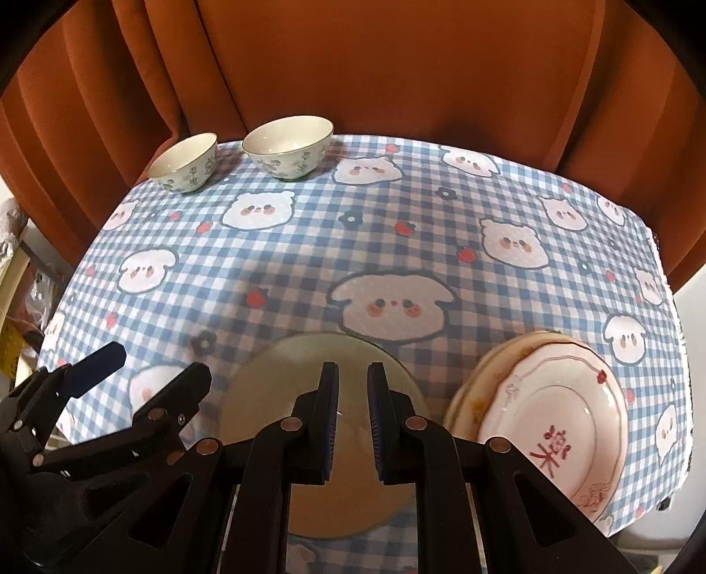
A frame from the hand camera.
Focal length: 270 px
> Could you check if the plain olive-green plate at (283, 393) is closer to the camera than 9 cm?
no
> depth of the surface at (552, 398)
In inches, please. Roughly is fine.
Approximately 7 in.
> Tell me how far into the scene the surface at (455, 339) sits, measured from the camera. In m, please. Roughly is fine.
Looks like 0.24 m.
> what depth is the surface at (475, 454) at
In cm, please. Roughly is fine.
Approximately 6 cm.
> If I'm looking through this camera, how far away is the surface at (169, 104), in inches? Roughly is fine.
13 in.
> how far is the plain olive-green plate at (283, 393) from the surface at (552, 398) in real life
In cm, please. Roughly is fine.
I'd say 22 cm.
